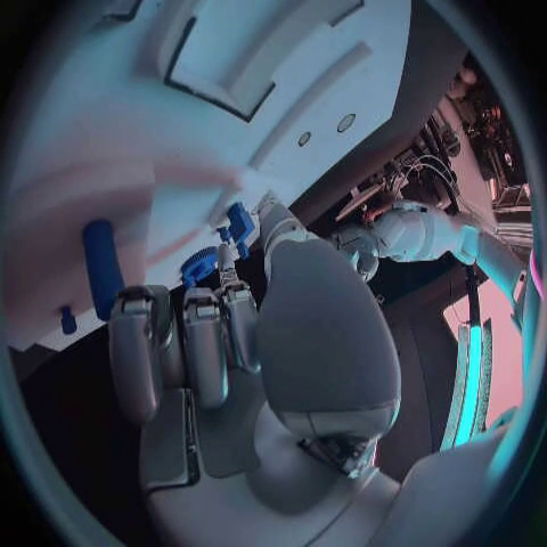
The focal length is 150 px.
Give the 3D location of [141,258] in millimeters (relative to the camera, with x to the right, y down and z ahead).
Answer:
(-110, -11, 106)

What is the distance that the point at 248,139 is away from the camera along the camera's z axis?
0.294ft

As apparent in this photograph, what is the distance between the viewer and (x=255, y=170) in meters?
0.121

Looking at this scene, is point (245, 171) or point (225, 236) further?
point (225, 236)

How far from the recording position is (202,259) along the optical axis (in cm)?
19.5

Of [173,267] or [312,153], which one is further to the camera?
[173,267]

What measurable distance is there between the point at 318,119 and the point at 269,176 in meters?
0.062

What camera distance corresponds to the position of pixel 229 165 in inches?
3.95

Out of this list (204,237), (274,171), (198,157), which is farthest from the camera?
(204,237)

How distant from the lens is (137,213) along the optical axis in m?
0.070

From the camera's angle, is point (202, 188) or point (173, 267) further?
point (173, 267)

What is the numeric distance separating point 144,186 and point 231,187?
7.3cm

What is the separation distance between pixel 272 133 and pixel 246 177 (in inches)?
1.56

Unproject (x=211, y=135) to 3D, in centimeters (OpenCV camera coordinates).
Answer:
(-3.2, -6.2, 6.9)

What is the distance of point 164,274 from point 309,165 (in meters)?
0.211

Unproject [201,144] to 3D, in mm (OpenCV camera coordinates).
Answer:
(-38, -58, 70)

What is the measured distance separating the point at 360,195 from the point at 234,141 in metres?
1.557

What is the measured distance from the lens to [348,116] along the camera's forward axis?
10.4cm

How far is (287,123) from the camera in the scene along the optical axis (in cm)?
8.9

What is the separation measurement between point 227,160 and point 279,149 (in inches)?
1.66

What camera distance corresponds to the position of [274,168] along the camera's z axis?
12.7cm

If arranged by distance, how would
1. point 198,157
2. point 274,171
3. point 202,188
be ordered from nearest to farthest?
point 198,157
point 202,188
point 274,171

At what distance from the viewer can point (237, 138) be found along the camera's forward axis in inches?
3.27
